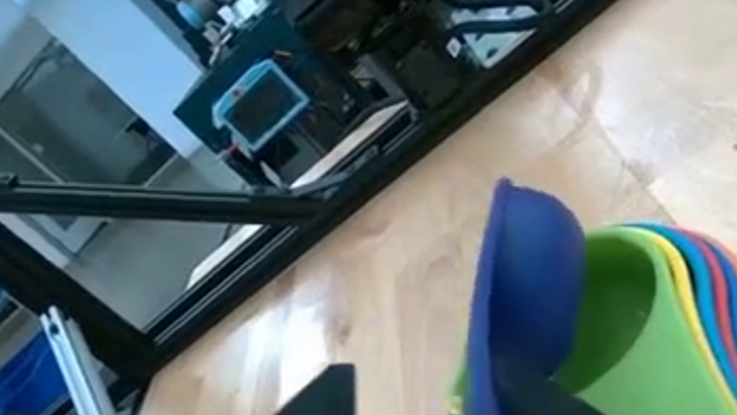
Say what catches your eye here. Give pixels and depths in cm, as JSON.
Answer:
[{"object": "blue cup", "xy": [532, 280], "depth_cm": 12.8}]

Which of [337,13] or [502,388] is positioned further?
[337,13]

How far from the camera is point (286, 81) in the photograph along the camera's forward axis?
2404 millimetres

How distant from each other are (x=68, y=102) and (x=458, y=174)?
15.757 ft

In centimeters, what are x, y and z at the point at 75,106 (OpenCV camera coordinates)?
(-201.1, -68.2, 471.9)

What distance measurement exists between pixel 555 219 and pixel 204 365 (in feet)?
1.437

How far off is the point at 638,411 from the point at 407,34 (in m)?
0.389

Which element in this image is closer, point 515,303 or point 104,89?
point 515,303

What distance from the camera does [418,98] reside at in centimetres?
50.4

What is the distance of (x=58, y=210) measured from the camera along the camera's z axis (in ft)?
1.723

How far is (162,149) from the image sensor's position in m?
4.851

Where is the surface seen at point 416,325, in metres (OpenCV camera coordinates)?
(0.024, 0.061, 0.350)

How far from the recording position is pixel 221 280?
0.597m

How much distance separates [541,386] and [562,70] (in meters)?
0.380

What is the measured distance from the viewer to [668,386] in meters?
0.135

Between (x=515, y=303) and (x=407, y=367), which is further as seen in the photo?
(x=407, y=367)

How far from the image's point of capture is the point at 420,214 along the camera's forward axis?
44.0cm

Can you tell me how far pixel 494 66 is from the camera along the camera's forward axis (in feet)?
1.570
